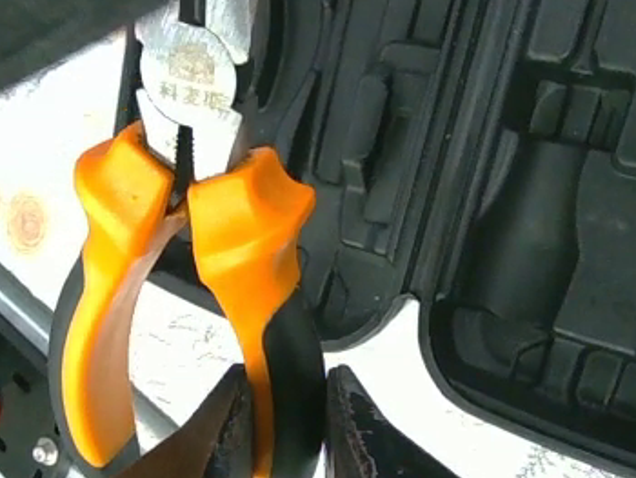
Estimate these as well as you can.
Say how much deeper the point at (344,71) sits than the point at (602,128). In inches, please. Roughly is fine.
2
For this image, determine the depth of the point at (551,215). In inches, please. Roughly is fine.
9
Is the point at (89,235) further away from the camera than the point at (366,95)? Yes or no?
No
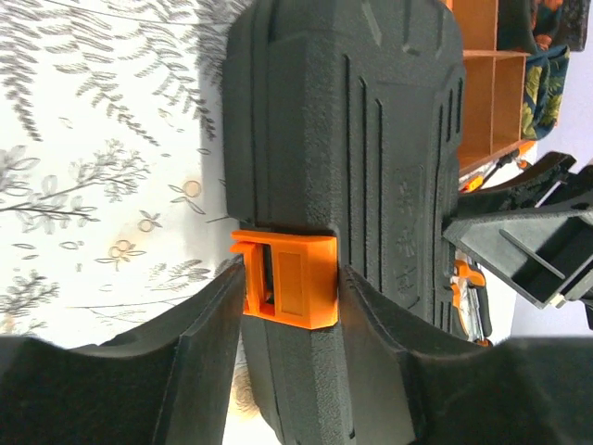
Say how much deeper the point at (482,191) sits than the point at (118,123). In inches, please. Roughly is fine.
5
For this image, determine the depth of the point at (30,186). In inches, please. Roughly is fine.
5
Is the point at (562,147) further away from the camera than the point at (38,87)? Yes or no?
Yes
